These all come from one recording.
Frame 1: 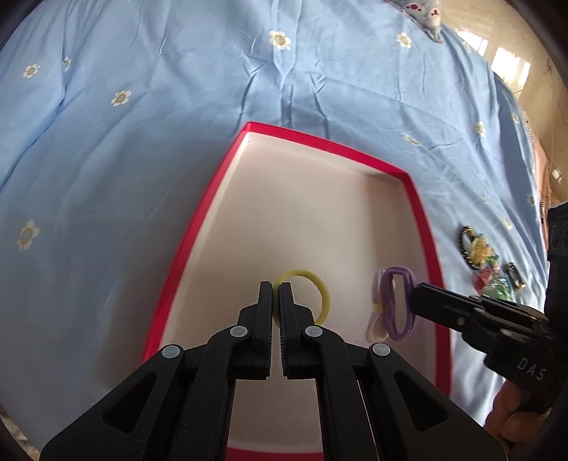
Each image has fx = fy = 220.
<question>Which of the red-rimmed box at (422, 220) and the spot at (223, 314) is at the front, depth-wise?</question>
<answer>the spot at (223, 314)</answer>
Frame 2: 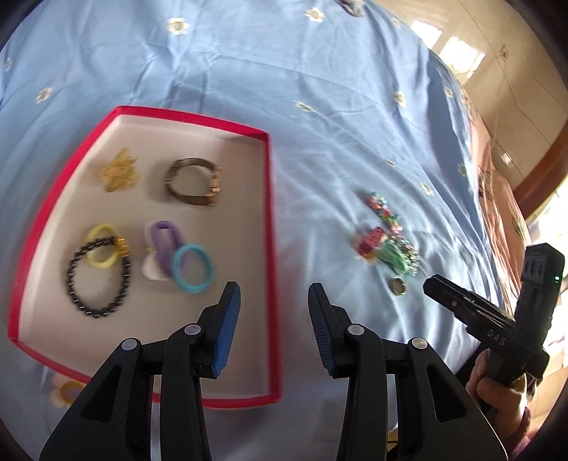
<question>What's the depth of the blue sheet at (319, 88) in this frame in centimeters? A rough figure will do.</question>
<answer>41 cm</answer>
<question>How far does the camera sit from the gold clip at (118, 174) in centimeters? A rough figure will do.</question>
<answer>16 cm</answer>
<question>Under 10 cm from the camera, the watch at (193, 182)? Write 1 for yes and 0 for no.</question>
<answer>0</answer>
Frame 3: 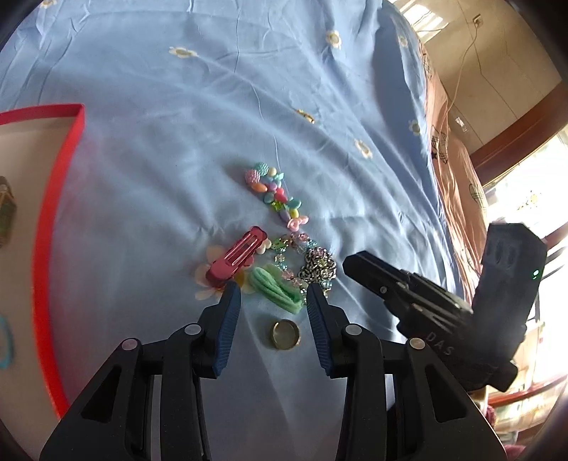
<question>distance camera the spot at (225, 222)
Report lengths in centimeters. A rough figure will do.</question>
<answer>17 cm</answer>
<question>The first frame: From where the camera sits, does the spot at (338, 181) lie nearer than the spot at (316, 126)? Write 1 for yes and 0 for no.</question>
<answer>1</answer>
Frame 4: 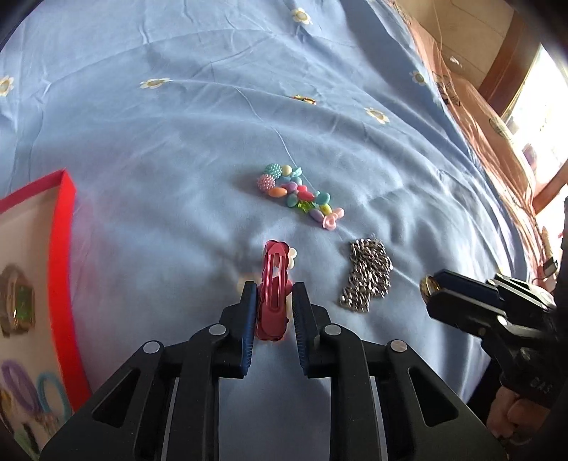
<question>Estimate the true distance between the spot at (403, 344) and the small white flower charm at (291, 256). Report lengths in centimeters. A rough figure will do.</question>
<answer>9 cm</answer>
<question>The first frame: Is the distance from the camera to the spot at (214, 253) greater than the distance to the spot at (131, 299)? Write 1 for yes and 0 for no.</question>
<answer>1</answer>
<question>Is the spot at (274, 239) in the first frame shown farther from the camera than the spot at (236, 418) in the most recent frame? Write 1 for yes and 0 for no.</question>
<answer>1</answer>
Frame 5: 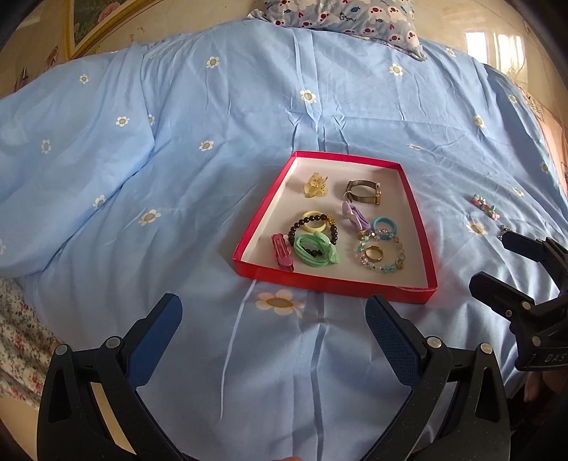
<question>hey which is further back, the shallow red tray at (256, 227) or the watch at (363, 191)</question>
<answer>the watch</answer>
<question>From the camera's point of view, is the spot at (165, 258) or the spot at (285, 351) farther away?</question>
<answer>the spot at (165, 258)</answer>
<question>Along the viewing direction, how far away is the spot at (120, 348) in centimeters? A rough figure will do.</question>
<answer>6 cm</answer>
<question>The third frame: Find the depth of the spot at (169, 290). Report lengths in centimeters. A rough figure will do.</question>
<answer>12 cm</answer>
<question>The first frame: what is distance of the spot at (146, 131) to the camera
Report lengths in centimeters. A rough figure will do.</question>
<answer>25 cm</answer>
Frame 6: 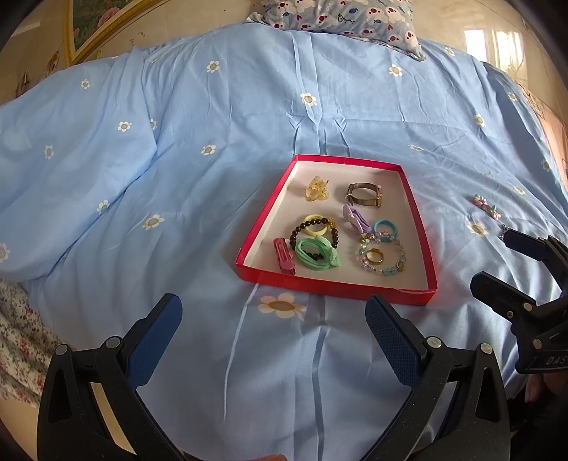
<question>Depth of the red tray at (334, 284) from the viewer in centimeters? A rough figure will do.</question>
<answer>19 cm</answer>
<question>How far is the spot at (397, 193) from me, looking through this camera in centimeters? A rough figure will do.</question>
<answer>33 cm</answer>
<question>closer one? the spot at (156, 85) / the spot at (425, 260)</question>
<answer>the spot at (425, 260)</answer>
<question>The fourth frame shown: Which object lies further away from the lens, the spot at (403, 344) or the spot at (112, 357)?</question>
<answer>the spot at (112, 357)</answer>
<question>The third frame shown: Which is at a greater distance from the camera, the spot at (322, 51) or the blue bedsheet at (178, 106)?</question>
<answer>the spot at (322, 51)</answer>
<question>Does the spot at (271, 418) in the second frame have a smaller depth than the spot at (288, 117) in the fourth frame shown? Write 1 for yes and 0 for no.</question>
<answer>1</answer>
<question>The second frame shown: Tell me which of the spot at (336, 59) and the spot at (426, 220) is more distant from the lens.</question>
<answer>the spot at (336, 59)</answer>
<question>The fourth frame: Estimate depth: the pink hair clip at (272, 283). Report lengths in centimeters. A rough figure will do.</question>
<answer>12 cm</answer>
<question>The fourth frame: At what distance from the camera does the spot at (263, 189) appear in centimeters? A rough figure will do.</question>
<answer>16 cm</answer>
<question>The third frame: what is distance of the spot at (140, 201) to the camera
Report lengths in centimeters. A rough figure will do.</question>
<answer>14 cm</answer>
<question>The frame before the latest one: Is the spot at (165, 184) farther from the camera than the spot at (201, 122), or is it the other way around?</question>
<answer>the spot at (201, 122)</answer>
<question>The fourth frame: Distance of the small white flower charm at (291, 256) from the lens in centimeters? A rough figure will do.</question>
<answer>14 cm</answer>
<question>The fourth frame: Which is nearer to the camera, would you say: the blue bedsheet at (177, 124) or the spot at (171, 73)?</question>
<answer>the blue bedsheet at (177, 124)</answer>
